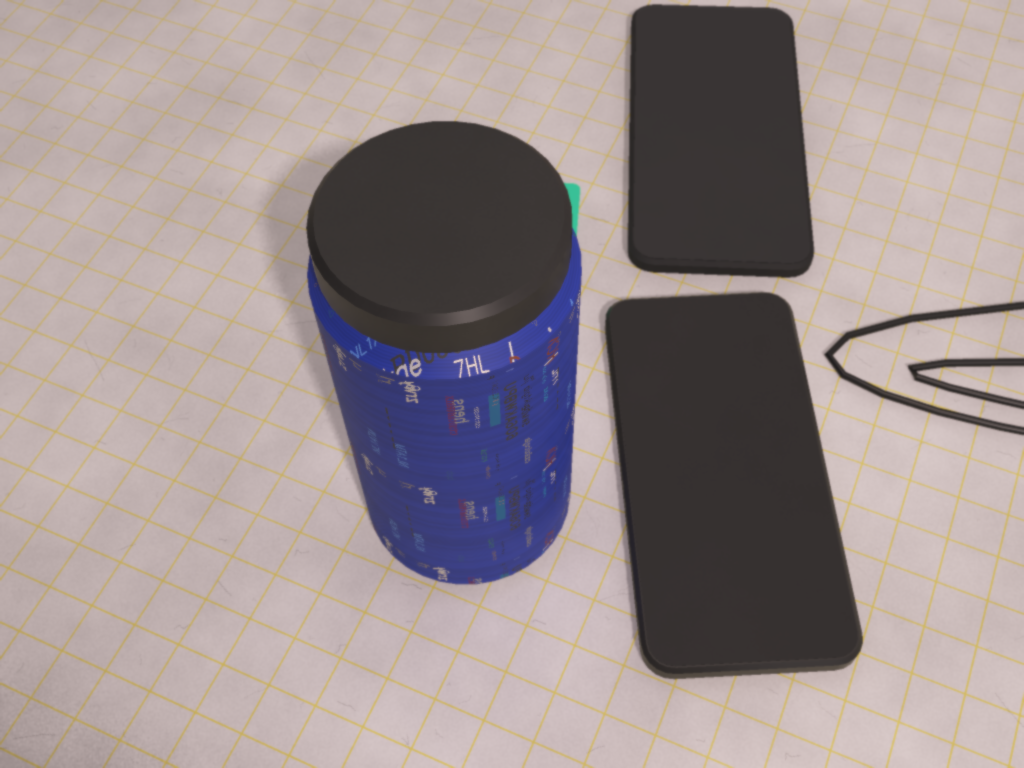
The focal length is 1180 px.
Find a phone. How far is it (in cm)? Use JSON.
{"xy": [726, 490], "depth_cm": 40.0}
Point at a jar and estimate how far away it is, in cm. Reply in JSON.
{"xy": [452, 341], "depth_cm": 27.2}
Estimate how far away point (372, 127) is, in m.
0.51
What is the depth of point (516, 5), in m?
0.54
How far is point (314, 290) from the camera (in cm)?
29.4
